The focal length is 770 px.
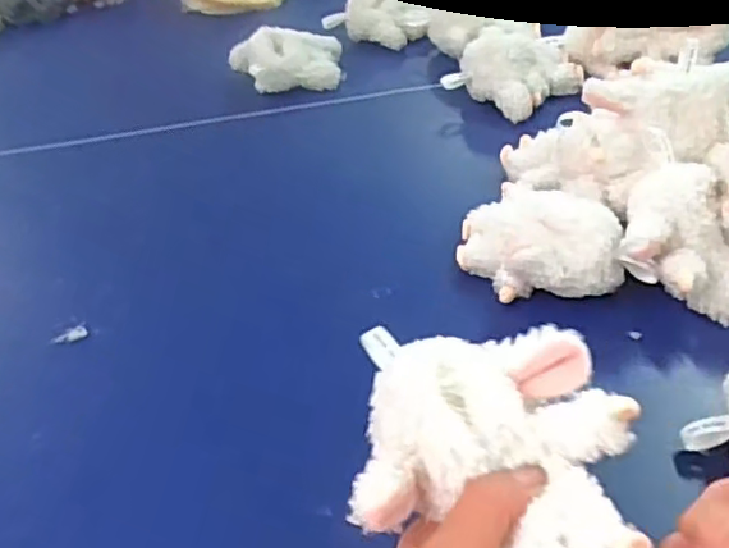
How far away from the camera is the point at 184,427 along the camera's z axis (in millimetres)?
492

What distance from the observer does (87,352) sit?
21.67 inches

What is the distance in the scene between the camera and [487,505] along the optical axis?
30.0cm

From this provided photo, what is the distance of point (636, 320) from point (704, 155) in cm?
13.2

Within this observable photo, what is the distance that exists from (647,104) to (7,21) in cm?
91.7

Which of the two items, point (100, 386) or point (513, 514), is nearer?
point (513, 514)

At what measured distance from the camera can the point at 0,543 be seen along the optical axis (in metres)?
0.429

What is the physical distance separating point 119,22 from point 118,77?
0.289 feet

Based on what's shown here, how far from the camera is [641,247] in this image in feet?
1.622

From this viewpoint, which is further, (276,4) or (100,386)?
(276,4)

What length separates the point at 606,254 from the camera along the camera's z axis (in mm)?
506

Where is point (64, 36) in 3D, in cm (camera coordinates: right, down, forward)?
(-43.3, -34.3, 111.4)

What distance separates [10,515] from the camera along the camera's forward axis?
44.2cm

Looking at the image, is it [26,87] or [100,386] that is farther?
[26,87]

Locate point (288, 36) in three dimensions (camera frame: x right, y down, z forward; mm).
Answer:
(-83, -259, 841)

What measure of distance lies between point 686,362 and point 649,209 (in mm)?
103

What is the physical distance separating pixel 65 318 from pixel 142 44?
2.307ft

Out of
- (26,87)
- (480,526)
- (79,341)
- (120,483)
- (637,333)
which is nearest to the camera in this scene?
(480,526)

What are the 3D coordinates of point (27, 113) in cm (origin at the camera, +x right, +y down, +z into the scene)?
(-45.3, -21.6, 103.6)

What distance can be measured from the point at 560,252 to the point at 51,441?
1.145ft

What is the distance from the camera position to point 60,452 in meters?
0.476

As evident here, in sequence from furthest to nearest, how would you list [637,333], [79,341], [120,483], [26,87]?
[26,87], [79,341], [637,333], [120,483]

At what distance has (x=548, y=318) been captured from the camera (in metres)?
0.528
